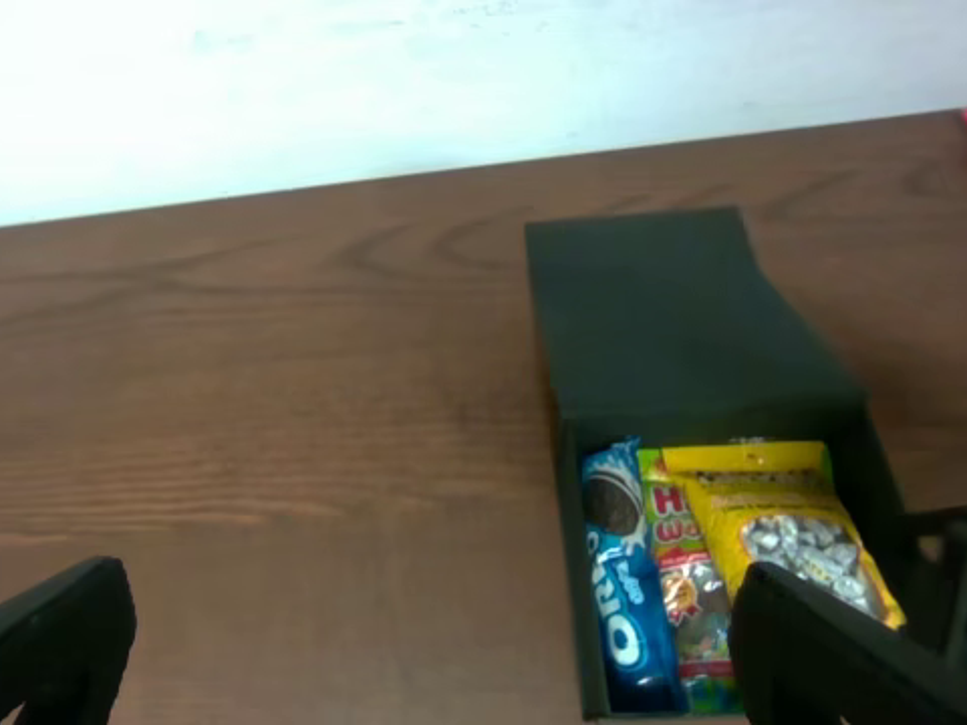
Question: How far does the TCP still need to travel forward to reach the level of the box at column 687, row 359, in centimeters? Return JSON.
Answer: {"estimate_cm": 35.9}

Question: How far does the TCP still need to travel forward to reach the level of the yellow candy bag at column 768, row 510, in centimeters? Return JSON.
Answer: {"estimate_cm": 26.6}

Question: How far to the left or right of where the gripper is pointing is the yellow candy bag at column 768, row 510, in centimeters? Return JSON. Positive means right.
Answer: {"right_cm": 22.2}

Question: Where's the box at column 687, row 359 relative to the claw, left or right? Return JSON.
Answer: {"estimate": "right"}

